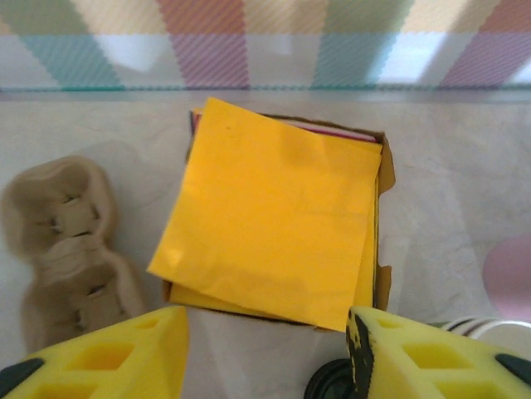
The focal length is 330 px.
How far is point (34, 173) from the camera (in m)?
0.33
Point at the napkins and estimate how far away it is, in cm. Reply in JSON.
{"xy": [274, 224], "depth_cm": 34.1}
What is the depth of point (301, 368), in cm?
33.4
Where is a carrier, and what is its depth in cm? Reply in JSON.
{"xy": [66, 240], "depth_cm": 31.4}
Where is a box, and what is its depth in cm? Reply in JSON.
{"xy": [386, 175], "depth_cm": 35.0}
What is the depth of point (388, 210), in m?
0.39
